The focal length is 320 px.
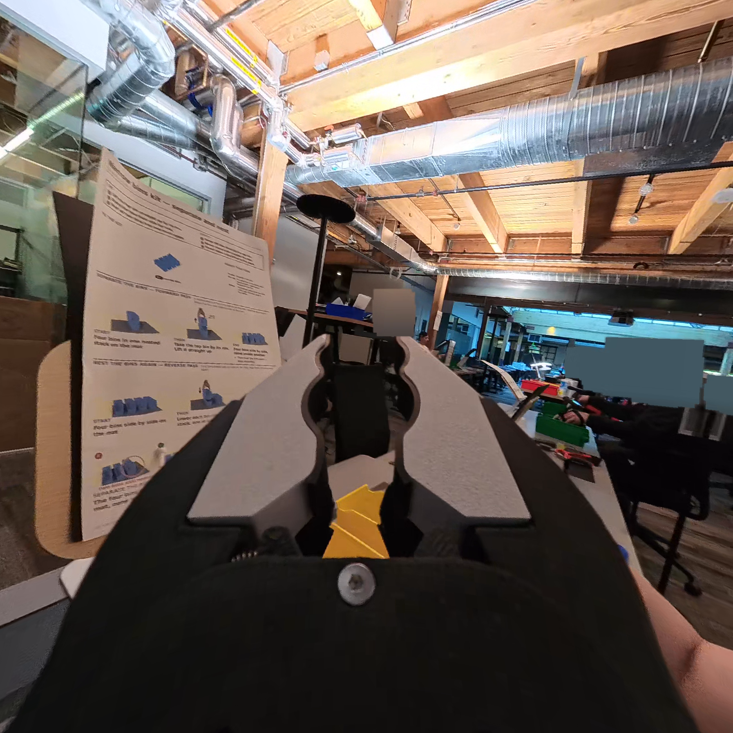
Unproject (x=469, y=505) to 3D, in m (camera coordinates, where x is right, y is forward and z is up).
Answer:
(0.021, 0.065, -0.029)

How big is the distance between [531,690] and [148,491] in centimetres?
7.5

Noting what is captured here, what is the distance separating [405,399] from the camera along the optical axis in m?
0.104

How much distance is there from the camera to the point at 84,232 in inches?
15.36

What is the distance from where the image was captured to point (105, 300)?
1.200ft

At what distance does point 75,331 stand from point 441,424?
1.398ft

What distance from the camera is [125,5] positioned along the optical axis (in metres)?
1.768

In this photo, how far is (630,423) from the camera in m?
1.897

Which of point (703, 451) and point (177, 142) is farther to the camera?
point (177, 142)

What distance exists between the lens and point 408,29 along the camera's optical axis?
2188 millimetres

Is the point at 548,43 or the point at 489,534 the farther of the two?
the point at 548,43

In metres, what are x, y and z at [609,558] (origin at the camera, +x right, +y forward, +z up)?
(0.044, 0.057, -0.034)

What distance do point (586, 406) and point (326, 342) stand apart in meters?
2.633

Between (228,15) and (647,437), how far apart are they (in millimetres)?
3749

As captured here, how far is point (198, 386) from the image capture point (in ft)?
1.461

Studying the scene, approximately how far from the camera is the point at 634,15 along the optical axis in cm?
155.9

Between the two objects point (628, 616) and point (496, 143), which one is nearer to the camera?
point (628, 616)

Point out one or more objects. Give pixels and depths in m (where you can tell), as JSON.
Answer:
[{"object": "instruction sheet", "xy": [173, 354], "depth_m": 0.423}, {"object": "black pole stand", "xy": [319, 272], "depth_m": 2.196}, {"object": "green bin", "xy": [560, 427], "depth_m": 1.947}, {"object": "red bin", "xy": [531, 385]}]
